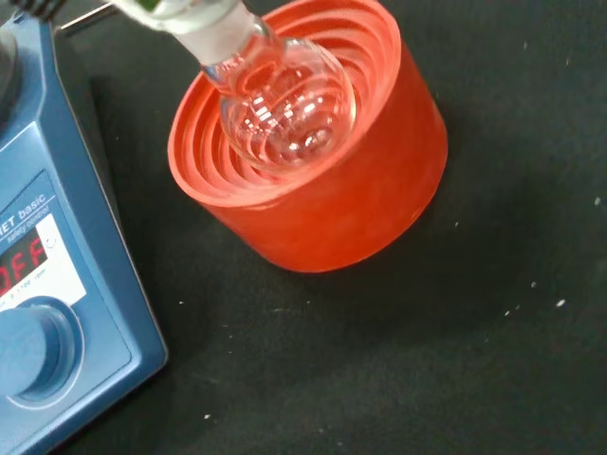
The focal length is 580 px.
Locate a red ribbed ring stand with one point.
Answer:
(332, 199)

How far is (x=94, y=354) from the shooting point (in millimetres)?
208

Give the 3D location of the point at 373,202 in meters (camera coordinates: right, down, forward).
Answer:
(0.022, -0.009, 0.190)

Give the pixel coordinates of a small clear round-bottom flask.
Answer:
(285, 100)

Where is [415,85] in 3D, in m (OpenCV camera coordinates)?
(0.036, -0.047, 0.192)

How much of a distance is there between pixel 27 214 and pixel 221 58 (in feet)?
0.364

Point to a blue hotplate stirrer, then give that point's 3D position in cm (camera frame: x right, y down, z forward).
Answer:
(47,313), at (-9.4, 3.1, 21.3)

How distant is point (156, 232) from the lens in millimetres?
274

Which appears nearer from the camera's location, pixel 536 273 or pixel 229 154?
pixel 536 273

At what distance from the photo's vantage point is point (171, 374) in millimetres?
226

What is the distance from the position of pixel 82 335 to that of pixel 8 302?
1.54 inches

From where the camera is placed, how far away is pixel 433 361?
0.580 feet

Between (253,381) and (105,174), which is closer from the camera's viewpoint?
(253,381)

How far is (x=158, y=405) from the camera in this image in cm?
22.1

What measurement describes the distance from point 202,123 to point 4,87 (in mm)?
119

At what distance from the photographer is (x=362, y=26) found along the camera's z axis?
20.3 cm

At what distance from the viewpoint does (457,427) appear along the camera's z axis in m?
0.164

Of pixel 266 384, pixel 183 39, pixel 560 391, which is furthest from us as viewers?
pixel 266 384

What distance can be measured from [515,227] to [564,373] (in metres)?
0.049

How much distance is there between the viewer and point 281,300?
0.218 m
